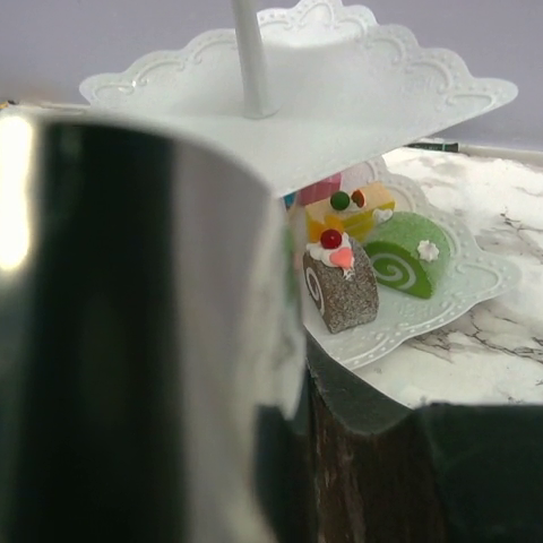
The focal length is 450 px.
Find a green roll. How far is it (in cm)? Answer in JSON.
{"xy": [406, 258], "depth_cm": 29.2}
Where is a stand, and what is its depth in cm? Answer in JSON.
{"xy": [344, 92], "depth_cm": 25.9}
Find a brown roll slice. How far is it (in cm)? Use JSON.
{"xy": [341, 289], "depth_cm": 28.0}
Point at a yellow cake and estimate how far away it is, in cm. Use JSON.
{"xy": [350, 208], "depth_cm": 33.1}
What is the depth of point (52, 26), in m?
0.544
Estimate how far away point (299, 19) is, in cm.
30.9
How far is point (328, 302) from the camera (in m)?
0.284
